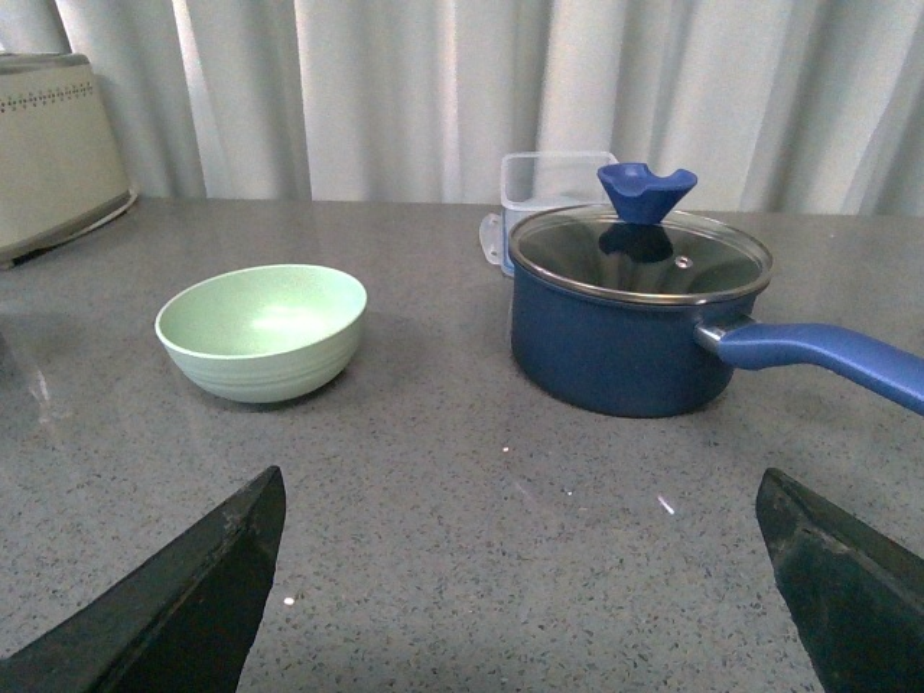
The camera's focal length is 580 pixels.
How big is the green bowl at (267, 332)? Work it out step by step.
Real size ≈ 12.5 cm
Edges: (156, 333), (360, 333)
Apparent size = 360 − 156 = 204 px
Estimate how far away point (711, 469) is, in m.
0.333
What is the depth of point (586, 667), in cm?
23.2
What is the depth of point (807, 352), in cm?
27.6
